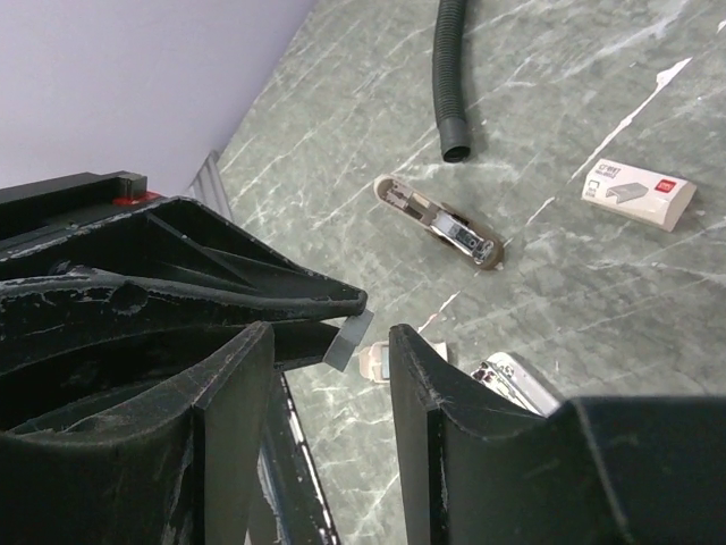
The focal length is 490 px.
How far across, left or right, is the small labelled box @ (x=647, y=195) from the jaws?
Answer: right by 17.8 centimeters
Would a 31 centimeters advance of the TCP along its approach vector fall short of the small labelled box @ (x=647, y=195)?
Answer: no
